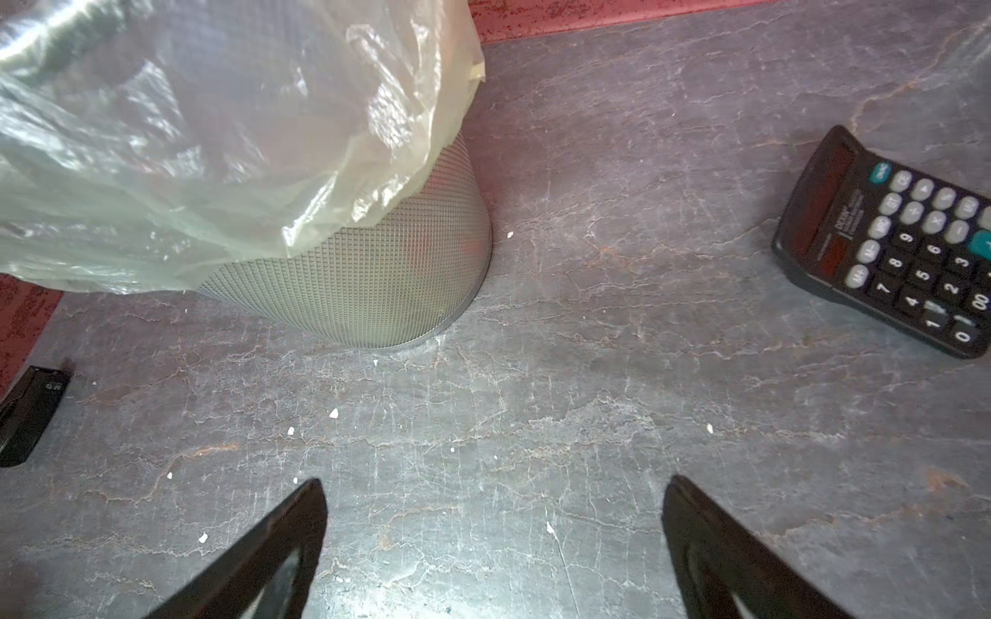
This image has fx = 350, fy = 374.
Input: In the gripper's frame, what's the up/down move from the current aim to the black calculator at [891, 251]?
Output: Up: 0.7 cm
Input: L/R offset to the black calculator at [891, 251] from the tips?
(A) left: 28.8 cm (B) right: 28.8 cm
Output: B
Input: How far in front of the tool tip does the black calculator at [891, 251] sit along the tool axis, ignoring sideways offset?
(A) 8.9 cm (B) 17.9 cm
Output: B
